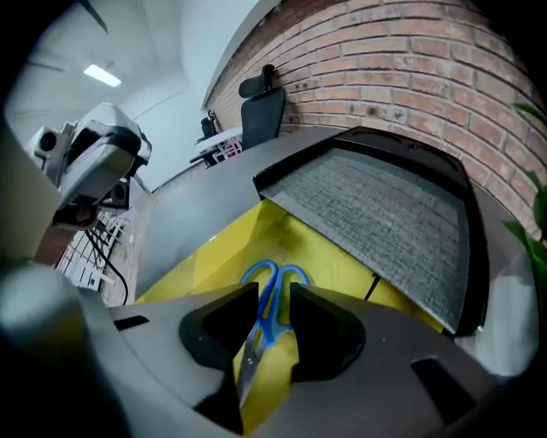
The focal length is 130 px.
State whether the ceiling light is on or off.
The ceiling light is on.
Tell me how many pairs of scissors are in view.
There is one pair of scissors in view.
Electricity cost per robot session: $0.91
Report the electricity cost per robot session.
The electricity cost per robot session is $0.91.
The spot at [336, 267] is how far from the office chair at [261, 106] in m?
0.851 m
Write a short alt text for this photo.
A wrist-camera view of a gripper over blue-handled scissors on a yellow surface, with a black-framed tray and a brick wall beyond.
